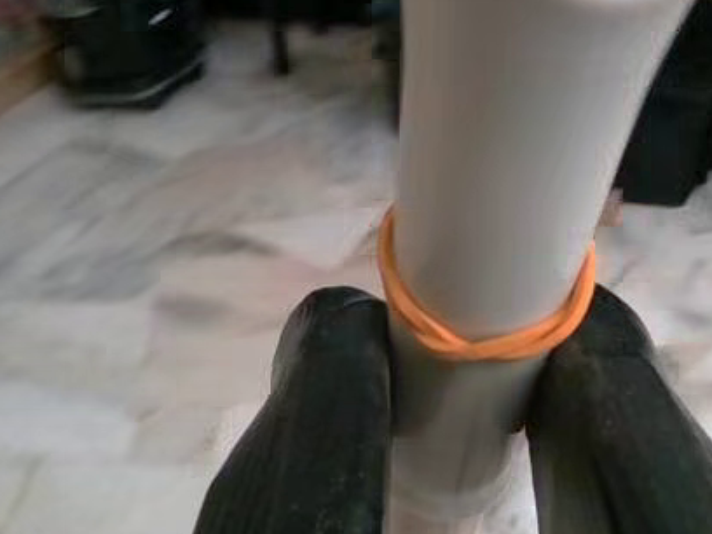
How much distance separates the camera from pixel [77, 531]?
36.5 in.
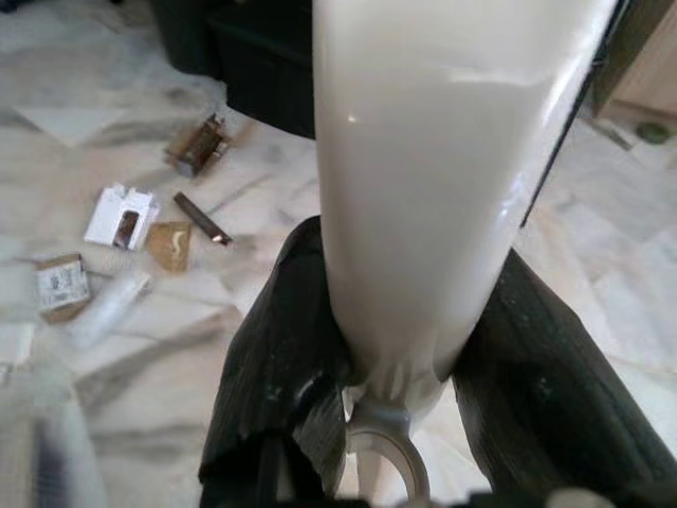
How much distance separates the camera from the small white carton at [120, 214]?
36.7 in.
